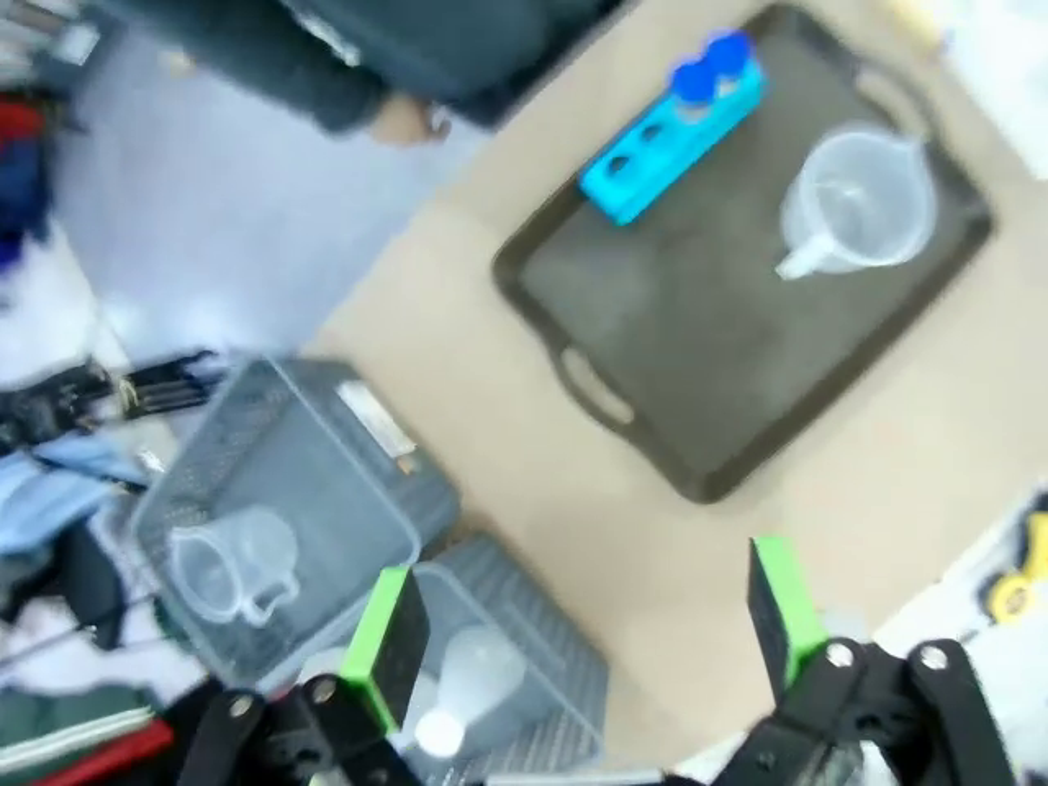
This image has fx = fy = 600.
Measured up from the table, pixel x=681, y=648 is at 0.000 m.
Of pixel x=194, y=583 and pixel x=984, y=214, pixel x=984, y=214 is lower.
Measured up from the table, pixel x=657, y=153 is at 0.057 m.
